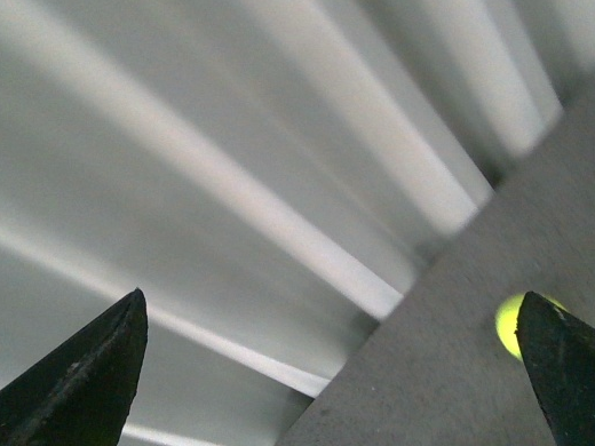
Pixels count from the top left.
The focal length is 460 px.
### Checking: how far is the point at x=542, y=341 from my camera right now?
9.3 centimeters

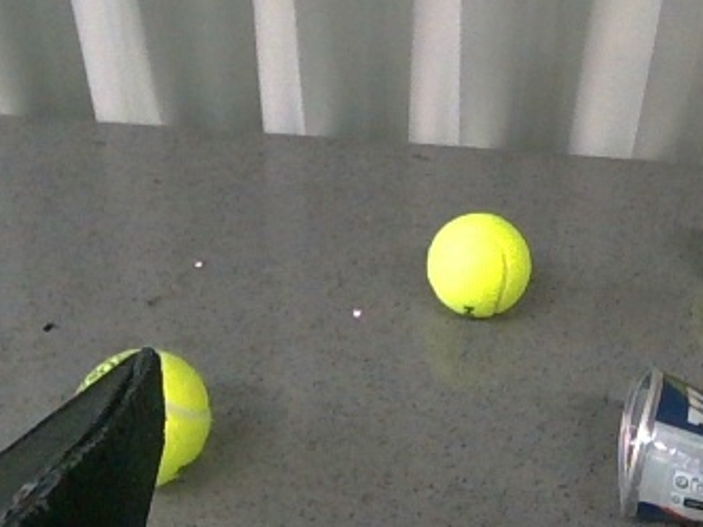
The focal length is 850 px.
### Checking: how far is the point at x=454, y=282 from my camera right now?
53.3 centimeters

